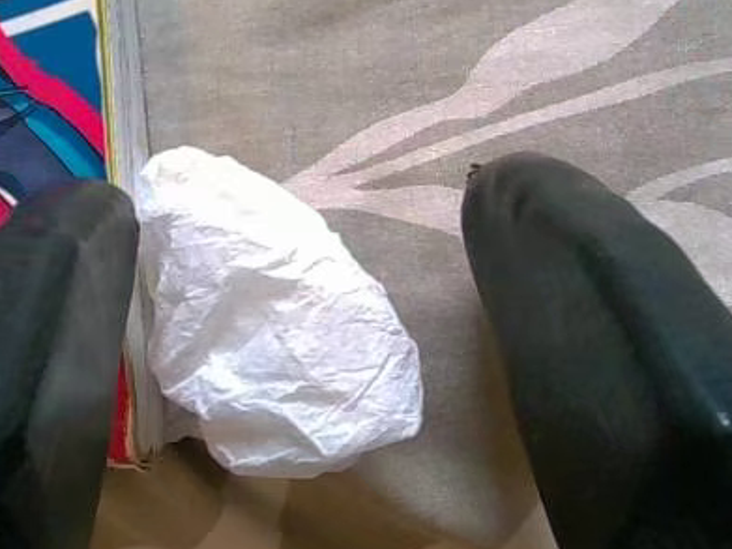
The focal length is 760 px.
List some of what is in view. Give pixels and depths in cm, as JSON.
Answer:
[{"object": "crumpled white paper wad", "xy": [281, 321], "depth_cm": 9.8}]

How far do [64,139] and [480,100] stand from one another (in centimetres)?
6.5

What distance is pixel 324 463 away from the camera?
0.097m

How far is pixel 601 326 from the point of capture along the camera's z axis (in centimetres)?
6.7

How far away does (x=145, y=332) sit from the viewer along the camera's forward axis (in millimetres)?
107

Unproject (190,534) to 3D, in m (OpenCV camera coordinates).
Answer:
(-0.031, 0.046, 0.130)

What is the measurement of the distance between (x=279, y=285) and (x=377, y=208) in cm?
2.7

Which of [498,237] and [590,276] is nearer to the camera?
[590,276]

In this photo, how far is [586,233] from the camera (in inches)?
2.89

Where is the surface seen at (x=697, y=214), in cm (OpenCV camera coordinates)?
(4.6, -0.8, 11.1)

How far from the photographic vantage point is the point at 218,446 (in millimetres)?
103

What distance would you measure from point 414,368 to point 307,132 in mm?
44

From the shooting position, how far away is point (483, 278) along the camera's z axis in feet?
0.331

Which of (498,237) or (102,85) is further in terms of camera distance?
(102,85)

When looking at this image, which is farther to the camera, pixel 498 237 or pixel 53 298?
pixel 498 237

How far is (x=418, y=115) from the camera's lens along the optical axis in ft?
0.395

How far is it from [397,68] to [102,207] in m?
0.057

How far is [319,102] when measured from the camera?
0.121 m
